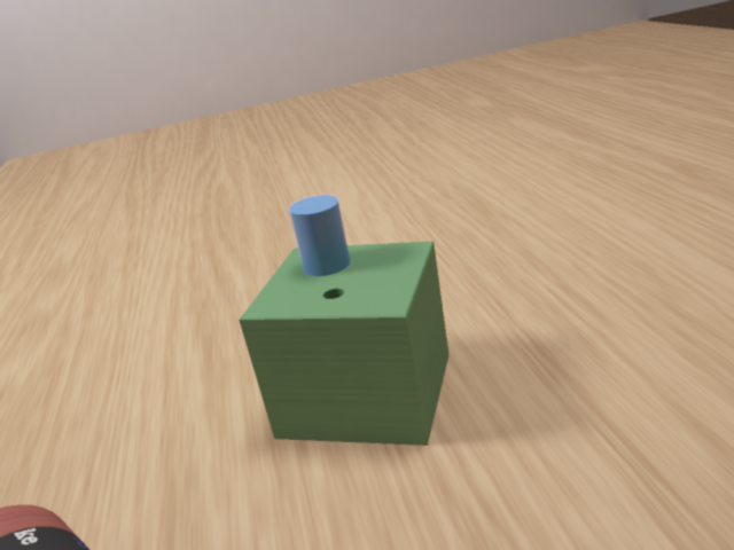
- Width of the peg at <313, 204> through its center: 2 centimeters
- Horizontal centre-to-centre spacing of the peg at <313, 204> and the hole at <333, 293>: 3 centimeters
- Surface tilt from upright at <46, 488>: 90 deg
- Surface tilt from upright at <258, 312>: 89 deg
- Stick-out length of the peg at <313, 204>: 3 centimeters
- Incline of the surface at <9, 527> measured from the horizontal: 22 deg
